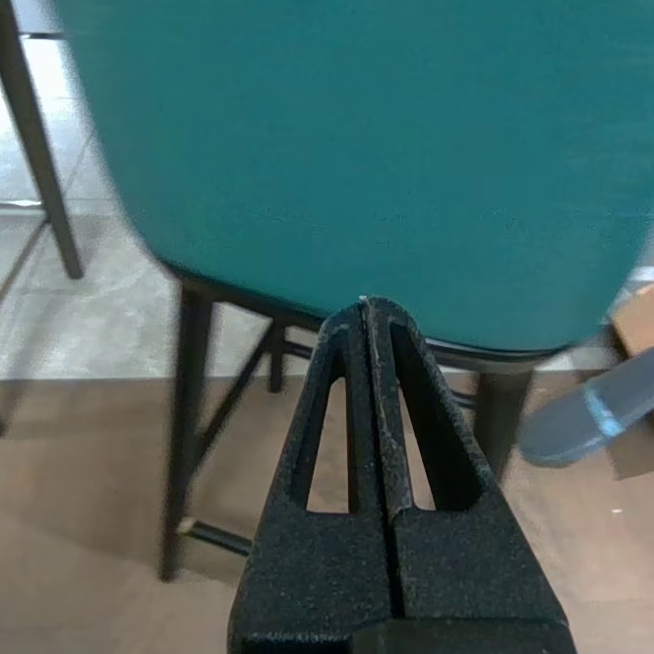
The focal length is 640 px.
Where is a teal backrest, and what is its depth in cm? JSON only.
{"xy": [390, 145], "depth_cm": 30.5}
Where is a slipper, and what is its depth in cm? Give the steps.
Position in the image: (602, 404)
Opposite edges: (596, 376), (626, 430)
Apparent size = √((626 - 596)² + (430 - 376)²) = 62 px
Real size ≈ 9.4 cm
Distance from the camera = focal length × real size / apparent size = 640 × 9.4 / 62 = 97.0 cm
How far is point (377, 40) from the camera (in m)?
0.27
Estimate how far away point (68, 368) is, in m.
1.11
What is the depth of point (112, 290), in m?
1.26
